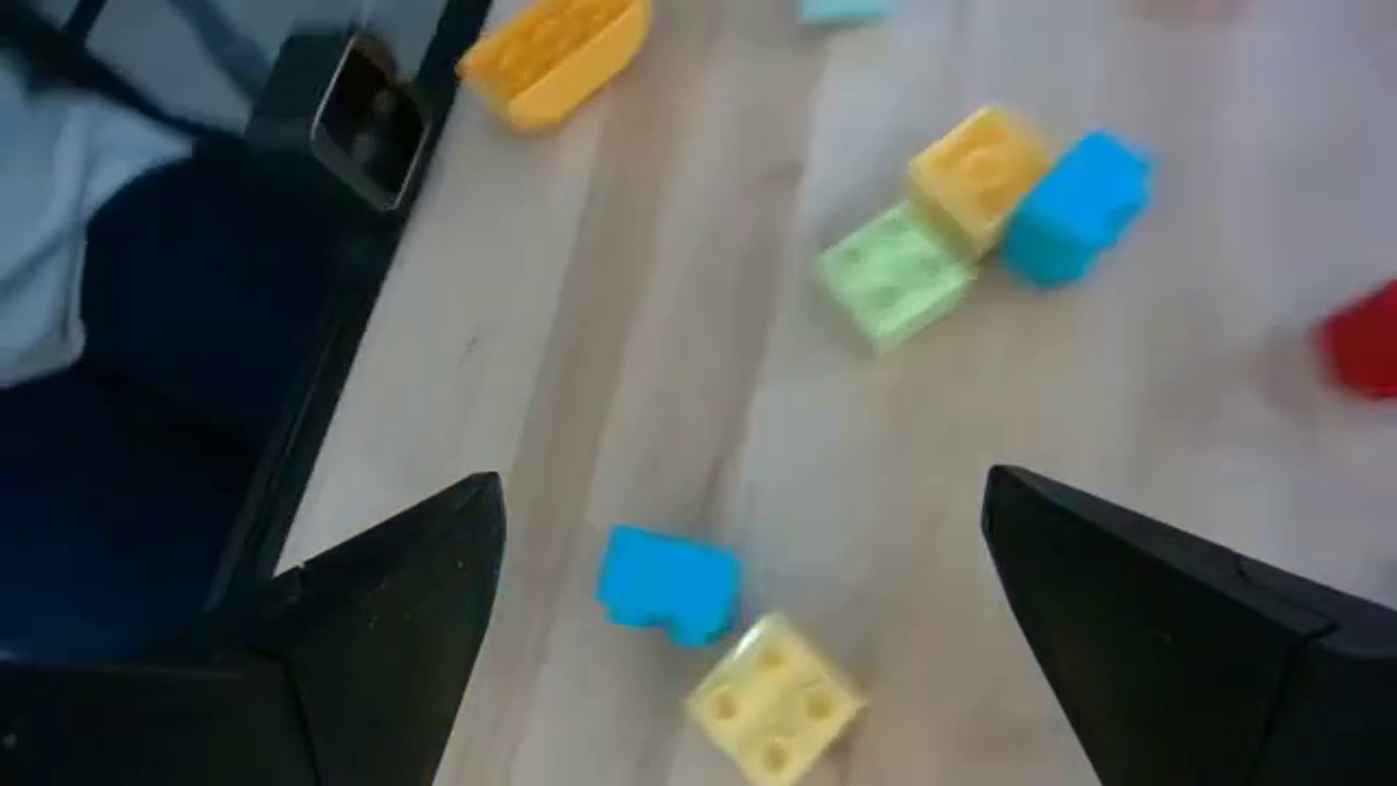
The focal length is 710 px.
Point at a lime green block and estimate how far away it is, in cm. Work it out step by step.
Position in the image: (896, 274)
Edge pixels: (860, 228), (934, 317)
Size in pixels = √((934 - 860)² + (317 - 228)²) = 116 px
Physical size ≈ 3.4 cm
Depth = focal length × physical size / size in pixels = 710 × 3.4 / 116 = 20.8 cm
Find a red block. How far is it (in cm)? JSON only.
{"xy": [1360, 328], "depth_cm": 18.2}
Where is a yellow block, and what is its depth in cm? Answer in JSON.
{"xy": [546, 62], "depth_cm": 24.7}
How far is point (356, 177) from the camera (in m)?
0.23
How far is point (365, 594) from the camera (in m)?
0.07
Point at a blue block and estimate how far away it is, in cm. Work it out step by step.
Position in the image: (666, 586)
Edge pixels: (600, 571), (734, 604)
Size in pixels = √((734 - 600)² + (604 - 571)²) = 138 px
Physical size ≈ 3.4 cm
Depth = focal length × physical size / size in pixels = 710 × 3.4 / 138 = 17.5 cm
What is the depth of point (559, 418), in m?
0.23
